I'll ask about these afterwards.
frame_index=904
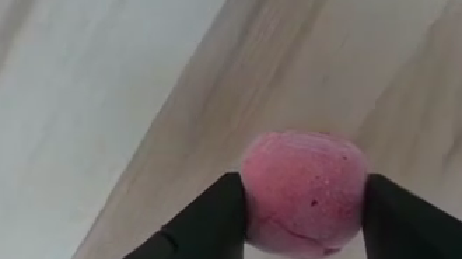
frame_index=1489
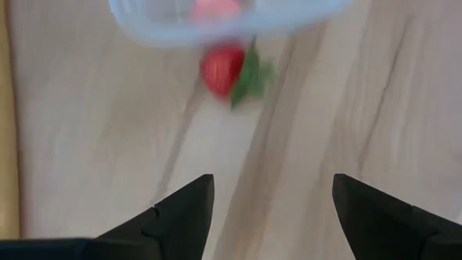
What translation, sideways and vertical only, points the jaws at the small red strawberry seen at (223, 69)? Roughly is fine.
1 in left, 2 in up

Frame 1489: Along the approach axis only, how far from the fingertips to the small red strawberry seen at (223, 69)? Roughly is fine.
about 2 in

